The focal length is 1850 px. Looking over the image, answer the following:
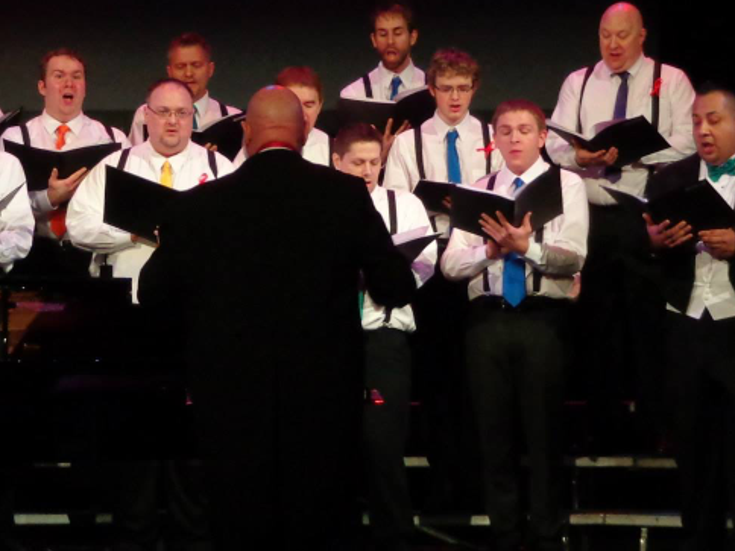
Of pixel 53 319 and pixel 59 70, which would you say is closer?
pixel 53 319

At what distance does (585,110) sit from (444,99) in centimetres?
60

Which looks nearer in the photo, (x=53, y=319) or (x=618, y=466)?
(x=53, y=319)

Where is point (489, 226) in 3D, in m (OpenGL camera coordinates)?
(0.41, 0.16, -6.26)

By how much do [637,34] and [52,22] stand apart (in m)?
2.51

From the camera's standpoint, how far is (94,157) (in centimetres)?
638

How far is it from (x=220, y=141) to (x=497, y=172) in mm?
1009

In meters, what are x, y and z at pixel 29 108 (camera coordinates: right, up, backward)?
(-1.45, 0.72, -7.87)

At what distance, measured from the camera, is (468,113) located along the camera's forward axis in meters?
7.46

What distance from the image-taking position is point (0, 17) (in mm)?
7867

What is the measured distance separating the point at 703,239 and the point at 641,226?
0.73 metres

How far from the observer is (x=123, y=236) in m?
6.49

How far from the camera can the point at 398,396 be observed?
6470 millimetres

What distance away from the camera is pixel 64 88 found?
7087mm

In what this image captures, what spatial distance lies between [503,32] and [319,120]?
1.07 metres

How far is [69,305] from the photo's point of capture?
5.03m

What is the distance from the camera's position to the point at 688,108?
7.21 meters

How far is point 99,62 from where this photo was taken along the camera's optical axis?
26.0 ft

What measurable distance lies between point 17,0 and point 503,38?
209cm

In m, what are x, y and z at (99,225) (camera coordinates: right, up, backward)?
(-0.95, 0.18, -6.50)
